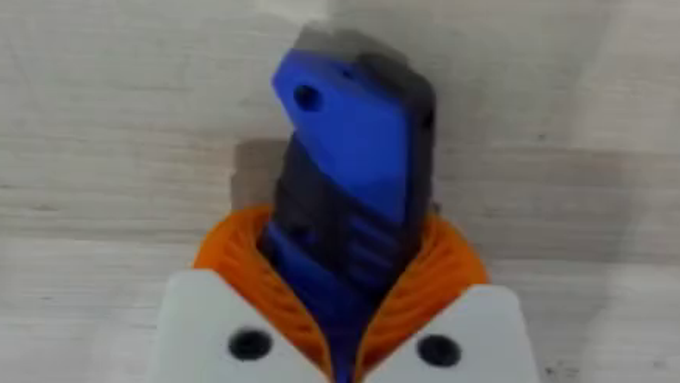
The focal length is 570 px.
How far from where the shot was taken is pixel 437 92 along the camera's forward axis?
0.594ft

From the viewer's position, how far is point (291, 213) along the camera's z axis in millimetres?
169

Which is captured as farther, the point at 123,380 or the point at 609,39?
the point at 123,380

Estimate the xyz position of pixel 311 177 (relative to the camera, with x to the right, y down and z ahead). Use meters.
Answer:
(-0.008, -0.004, 0.166)

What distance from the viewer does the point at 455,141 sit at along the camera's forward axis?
19.0 centimetres

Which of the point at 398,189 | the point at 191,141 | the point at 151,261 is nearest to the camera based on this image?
the point at 398,189

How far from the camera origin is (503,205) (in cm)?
20.3

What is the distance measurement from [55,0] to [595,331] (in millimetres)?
229

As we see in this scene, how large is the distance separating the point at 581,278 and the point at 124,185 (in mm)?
172

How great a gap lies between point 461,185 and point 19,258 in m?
0.165

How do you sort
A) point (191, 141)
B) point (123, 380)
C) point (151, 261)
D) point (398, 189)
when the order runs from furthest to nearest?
point (123, 380)
point (151, 261)
point (191, 141)
point (398, 189)

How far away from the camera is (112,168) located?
192 mm

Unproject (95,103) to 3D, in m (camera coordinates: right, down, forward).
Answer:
(-0.079, -0.028, 0.181)

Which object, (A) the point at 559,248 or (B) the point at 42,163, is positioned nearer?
(B) the point at 42,163

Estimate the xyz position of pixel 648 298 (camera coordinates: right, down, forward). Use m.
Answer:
(0.120, 0.042, 0.225)

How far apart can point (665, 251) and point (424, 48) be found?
123 millimetres

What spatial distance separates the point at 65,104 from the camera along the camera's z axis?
0.592ft

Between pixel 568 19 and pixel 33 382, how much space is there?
0.252 metres

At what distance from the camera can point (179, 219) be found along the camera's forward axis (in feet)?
0.665

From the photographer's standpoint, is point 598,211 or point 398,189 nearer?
point 398,189

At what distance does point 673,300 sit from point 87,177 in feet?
0.737

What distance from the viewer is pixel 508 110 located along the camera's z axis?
0.185 meters

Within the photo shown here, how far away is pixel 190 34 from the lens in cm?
17.1
